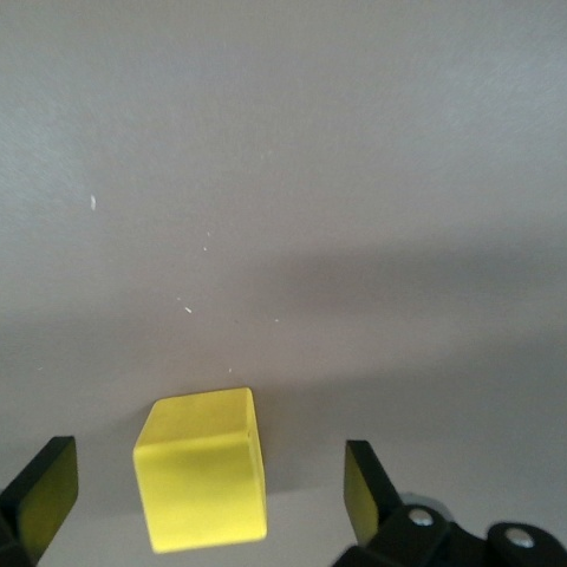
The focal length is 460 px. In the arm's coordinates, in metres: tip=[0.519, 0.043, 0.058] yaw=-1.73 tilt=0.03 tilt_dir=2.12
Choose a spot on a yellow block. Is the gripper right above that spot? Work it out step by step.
Yellow block: pixel (199, 463)
Spot straight below the gripper: (221, 413)
Offset right in the picture ≈ -0.008 m
Offset up in the picture ≈ -0.013 m
Picture right, in the arm's axes = (cos(yaw), sin(yaw)) = (cos(-1.73), sin(-1.73)) = (-0.159, -0.987)
Picture up, in the arm's axes = (-sin(yaw), cos(yaw)) = (0.987, -0.159)
Move = offset right * picture right + offset up * picture up = -0.008 * (-0.159, -0.987) + (-0.013) * (0.987, -0.159) = (-0.012, 0.010) m
Target = tip + move = (0.519, 0.043) + (-0.012, 0.010) = (0.507, 0.053) m
Length of the move = sqrt((-0.012)^2 + 0.010^2) = 0.016 m
Lined up (within 0.02 m)? 0.016 < 0.02, so yes
